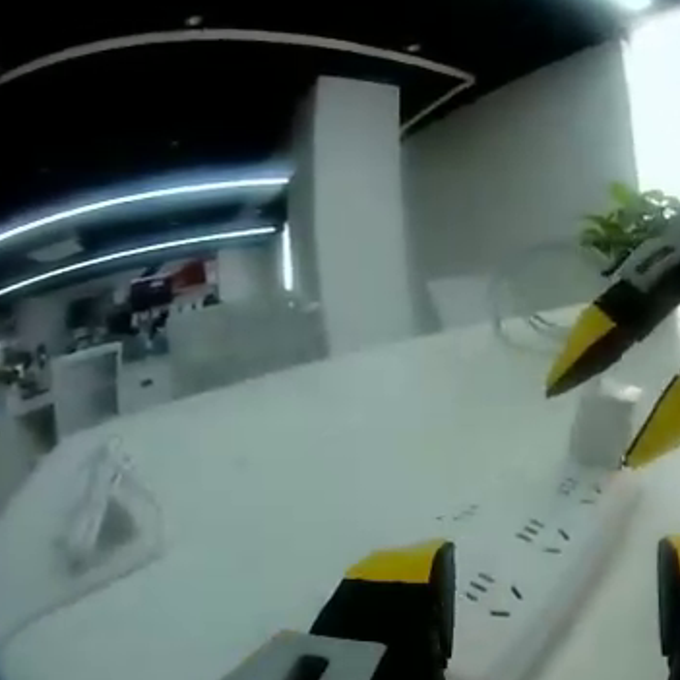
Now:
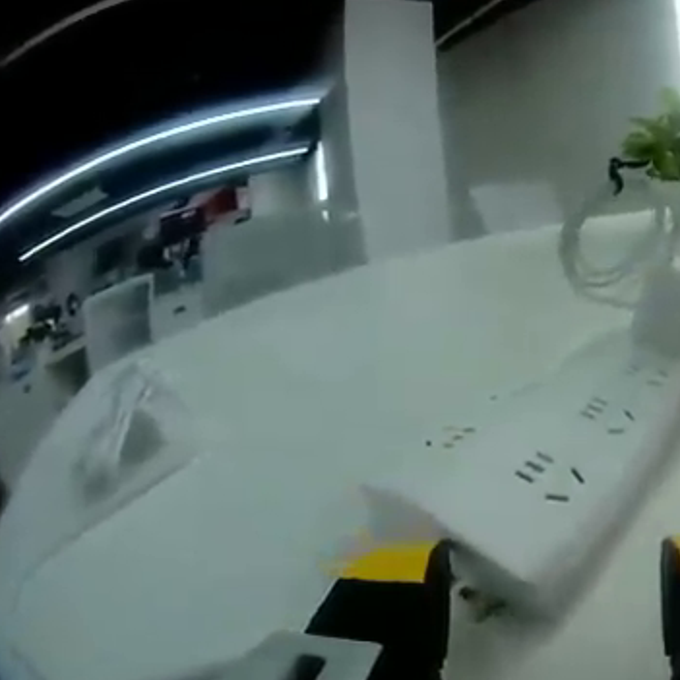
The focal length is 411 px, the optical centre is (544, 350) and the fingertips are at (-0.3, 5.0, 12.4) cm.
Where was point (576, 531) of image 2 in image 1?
[518, 645]
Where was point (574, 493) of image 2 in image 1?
[514, 609]
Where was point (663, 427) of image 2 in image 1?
[596, 544]
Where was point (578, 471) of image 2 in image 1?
[517, 589]
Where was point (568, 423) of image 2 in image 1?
[508, 544]
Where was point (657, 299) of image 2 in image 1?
[592, 419]
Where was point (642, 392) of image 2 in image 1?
[576, 511]
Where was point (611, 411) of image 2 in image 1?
[547, 532]
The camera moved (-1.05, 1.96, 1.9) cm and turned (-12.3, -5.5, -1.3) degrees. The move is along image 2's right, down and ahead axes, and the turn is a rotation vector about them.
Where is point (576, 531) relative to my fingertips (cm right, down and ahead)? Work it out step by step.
In image 1: (518, 645)
Lens distortion: too large to triangulate
Depth ≈ 13.1 cm
Right of the camera ≈ 1.1 cm
Down from the camera ≈ 6.2 cm
From the fingertips = (right, down, depth) − fingertips = (1.1, 6.2, 13.1) − (-0.3, 5.0, 12.4) = (1.4, 1.2, 0.7) cm
Would the fingertips close on that exact spot? maybe
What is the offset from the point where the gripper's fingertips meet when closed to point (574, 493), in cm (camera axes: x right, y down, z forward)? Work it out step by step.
In image 1: (514, 609)
Lens distortion: too large to triangulate
Depth ≈ 14.2 cm
Right of the camera ≈ 1.1 cm
Down from the camera ≈ 5.1 cm
From the fingertips = (right, down, depth) − fingertips = (1.1, 5.1, 14.2) − (-0.3, 5.0, 12.4) = (1.4, 0.1, 1.8) cm
Would the fingertips close on that exact spot? no
